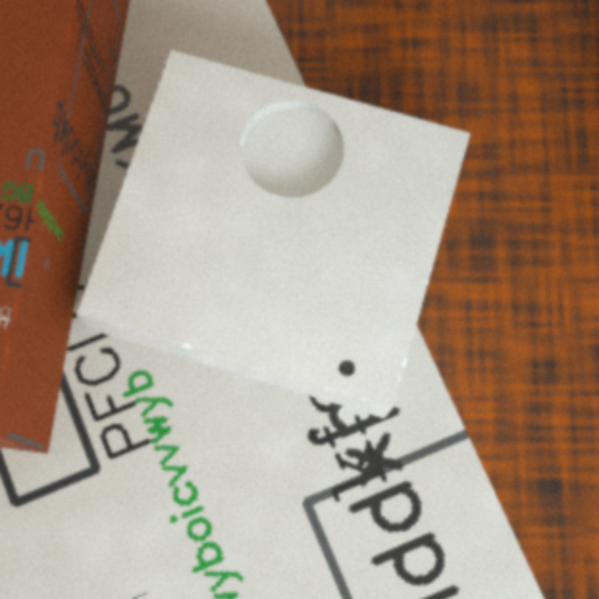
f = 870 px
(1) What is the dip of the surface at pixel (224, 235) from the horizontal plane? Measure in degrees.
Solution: 0
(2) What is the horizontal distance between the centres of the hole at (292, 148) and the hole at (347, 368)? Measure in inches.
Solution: 3.2
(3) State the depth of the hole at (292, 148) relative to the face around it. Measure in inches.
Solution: 0.2
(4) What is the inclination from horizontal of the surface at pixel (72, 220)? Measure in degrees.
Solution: 90
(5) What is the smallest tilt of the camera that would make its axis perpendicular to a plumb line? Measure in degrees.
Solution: 75
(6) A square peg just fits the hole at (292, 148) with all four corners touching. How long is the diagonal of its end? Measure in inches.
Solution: 1.4
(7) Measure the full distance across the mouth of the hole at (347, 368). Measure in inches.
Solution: 0.2
